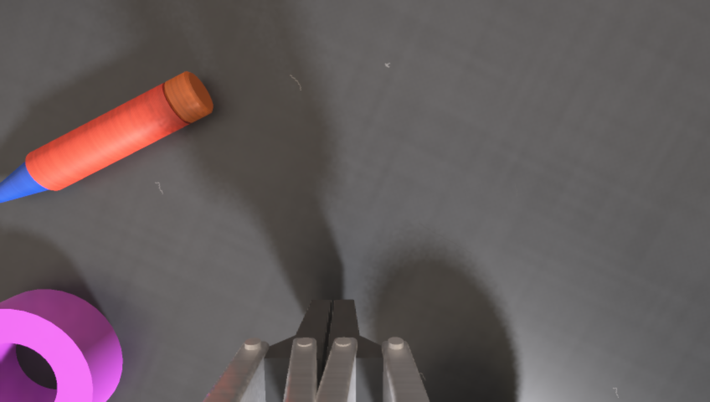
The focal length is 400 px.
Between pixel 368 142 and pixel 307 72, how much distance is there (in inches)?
1.36

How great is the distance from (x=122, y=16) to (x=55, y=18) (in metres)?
0.03

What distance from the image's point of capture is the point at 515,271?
0.16m

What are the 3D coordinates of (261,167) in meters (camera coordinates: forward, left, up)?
(0.155, 0.036, 0.013)

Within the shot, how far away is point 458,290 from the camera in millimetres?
162

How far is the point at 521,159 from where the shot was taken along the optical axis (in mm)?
153

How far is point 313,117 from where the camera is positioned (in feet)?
0.50

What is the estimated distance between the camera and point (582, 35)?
146 millimetres

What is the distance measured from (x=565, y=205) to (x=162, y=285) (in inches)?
6.45

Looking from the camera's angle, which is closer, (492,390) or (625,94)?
(625,94)

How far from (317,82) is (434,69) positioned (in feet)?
0.14

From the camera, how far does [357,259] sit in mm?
161

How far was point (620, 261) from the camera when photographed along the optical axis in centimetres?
15.9

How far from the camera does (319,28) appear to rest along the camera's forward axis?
0.482 feet

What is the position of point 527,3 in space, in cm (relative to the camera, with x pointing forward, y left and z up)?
(14.4, -6.2, 7.1)
